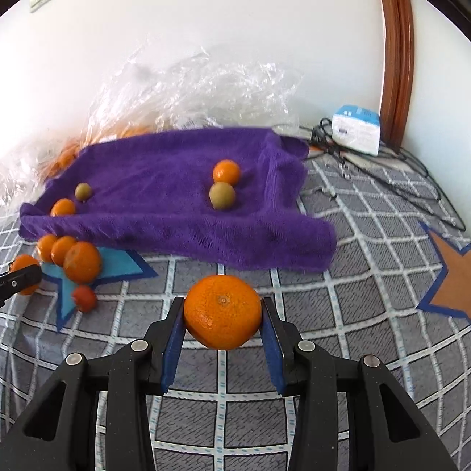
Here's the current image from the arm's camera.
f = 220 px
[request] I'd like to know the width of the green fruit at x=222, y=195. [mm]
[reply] 27 mm
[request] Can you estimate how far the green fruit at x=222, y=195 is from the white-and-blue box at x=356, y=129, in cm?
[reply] 28.0 cm
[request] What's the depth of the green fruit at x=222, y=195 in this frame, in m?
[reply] 0.214 m
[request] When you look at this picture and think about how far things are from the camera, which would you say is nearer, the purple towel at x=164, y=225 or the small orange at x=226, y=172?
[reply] The purple towel
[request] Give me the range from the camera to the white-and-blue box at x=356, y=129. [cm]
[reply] 28.8 cm
